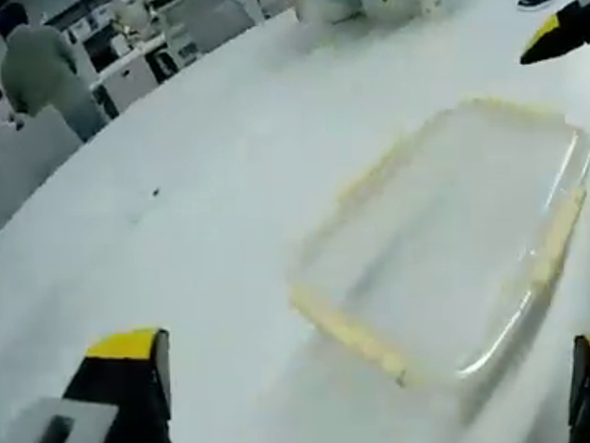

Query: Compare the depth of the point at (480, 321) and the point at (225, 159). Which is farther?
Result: point at (225, 159)
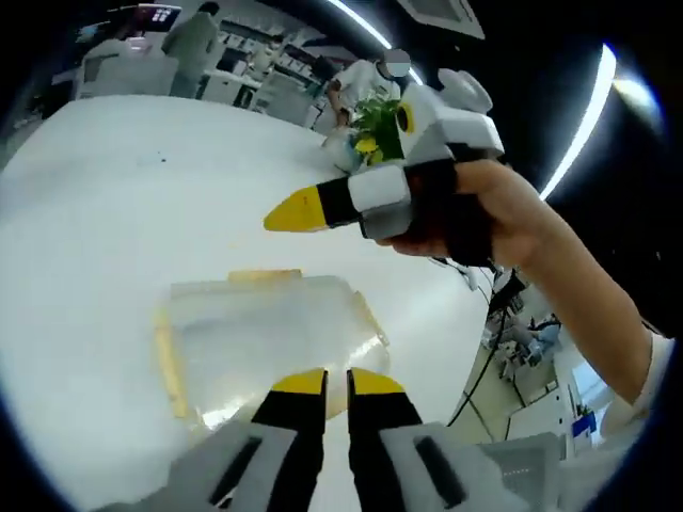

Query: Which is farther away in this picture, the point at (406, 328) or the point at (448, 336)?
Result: point at (448, 336)
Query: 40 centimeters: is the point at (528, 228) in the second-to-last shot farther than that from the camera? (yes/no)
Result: No
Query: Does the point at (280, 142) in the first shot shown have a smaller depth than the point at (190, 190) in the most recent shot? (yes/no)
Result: No
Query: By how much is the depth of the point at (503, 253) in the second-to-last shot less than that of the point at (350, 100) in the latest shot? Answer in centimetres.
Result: 101.1
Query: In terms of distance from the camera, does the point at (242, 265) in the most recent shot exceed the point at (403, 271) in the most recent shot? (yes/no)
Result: No
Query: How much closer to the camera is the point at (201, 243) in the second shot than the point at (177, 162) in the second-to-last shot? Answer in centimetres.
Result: 24.2
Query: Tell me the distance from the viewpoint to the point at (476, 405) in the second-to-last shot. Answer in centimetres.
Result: 14.7
